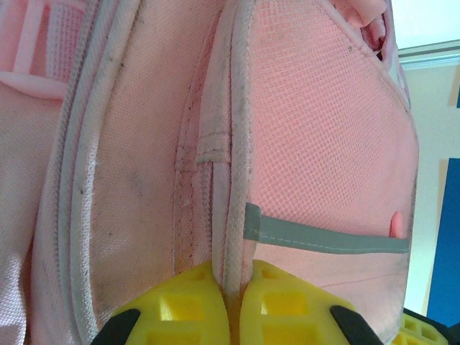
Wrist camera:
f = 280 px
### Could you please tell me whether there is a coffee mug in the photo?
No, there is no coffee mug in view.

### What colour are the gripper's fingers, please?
Yellow

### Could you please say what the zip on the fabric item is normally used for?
Opening and closing a compartment

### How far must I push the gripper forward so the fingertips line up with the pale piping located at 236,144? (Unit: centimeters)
0.8 centimeters

